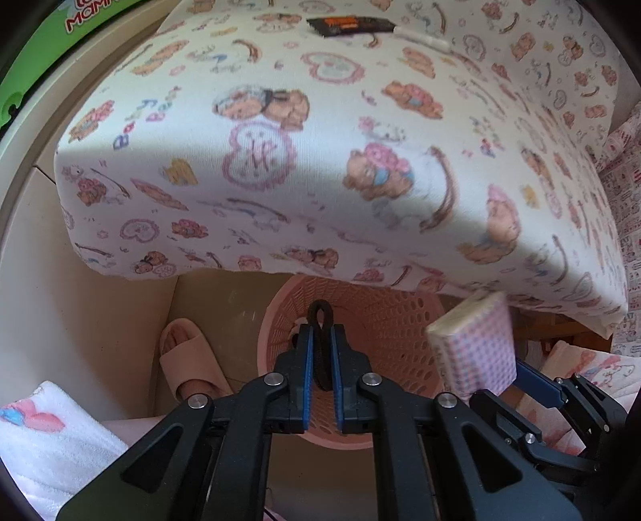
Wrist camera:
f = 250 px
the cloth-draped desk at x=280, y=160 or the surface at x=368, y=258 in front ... The cloth-draped desk at x=280, y=160
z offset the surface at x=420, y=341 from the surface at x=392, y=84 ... 23.2 cm
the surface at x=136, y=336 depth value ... 30.5 cm
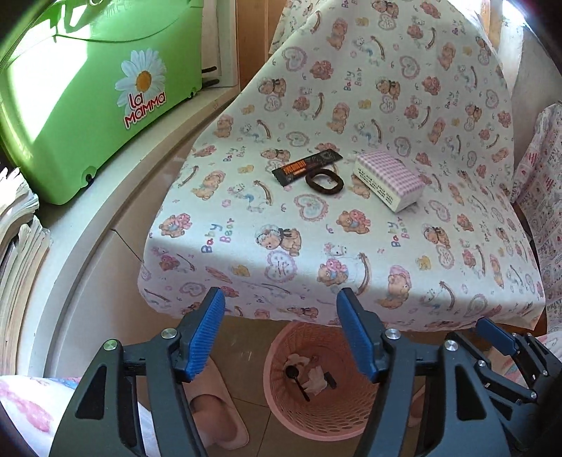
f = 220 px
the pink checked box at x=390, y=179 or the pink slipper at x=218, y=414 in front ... The pink checked box
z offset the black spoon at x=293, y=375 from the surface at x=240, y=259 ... 26.2 cm
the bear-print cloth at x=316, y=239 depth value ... 18.0 cm
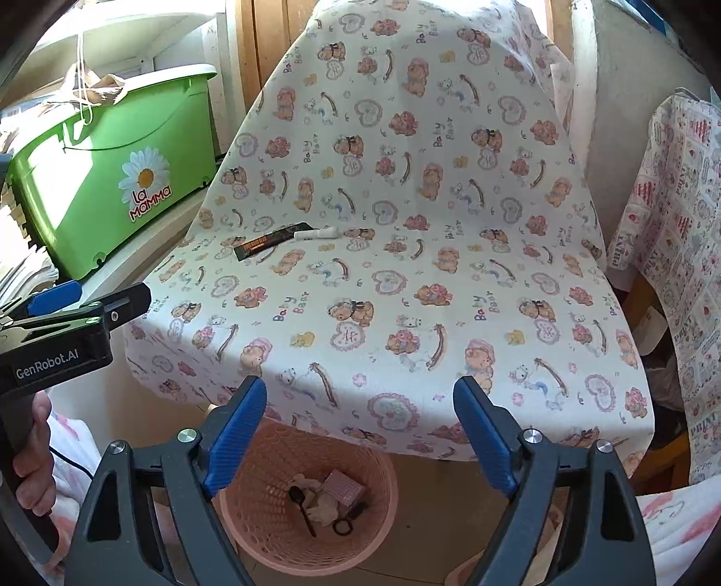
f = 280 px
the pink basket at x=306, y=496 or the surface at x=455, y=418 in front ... The surface at x=455, y=418
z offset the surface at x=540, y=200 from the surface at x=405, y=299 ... 4.4 cm
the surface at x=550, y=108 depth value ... 19.2 cm
